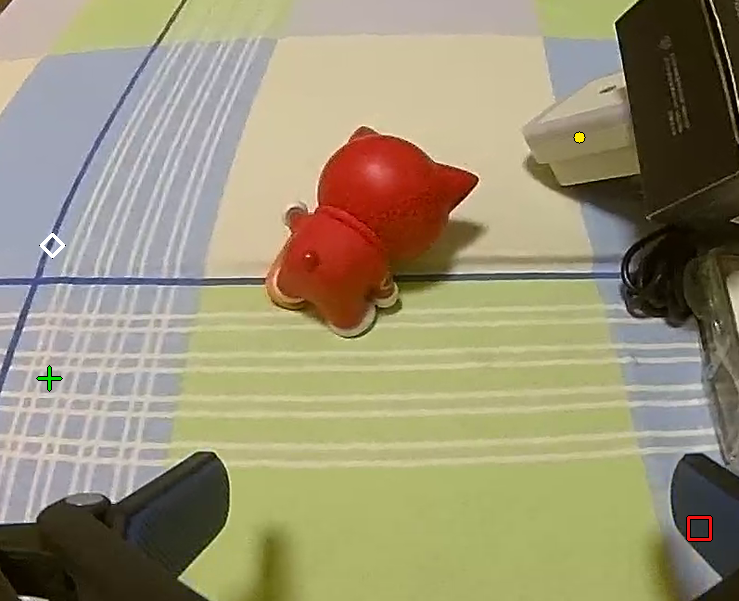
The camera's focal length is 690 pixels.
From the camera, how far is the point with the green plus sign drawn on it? 0.226 m
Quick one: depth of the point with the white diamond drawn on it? 0.266 m
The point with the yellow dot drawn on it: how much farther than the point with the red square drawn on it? 0.132 m
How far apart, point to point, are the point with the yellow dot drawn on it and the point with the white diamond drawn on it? 0.215 m
